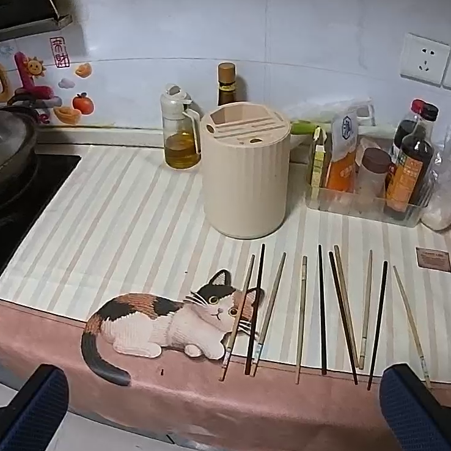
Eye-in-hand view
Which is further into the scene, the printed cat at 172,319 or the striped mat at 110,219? The striped mat lies farther out.
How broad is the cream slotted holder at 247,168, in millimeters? 140 mm or so.
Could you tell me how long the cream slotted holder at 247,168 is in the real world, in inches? Looks like 9.4 in.
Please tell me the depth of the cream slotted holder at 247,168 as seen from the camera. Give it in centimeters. Roughly 55.0 cm from the viewpoint.
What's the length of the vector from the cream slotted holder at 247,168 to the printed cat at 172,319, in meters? The distance is about 0.258 m.
